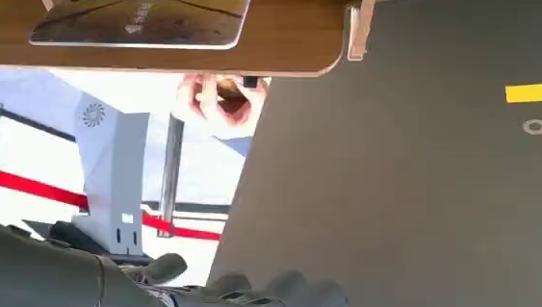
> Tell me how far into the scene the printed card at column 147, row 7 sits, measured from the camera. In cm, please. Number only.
11.4
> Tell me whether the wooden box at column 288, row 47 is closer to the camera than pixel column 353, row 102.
Yes.
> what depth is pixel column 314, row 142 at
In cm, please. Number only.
25.7
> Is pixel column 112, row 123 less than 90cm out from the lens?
No.
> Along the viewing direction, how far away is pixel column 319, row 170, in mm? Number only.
243
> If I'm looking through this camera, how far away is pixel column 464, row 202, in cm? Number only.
20.5
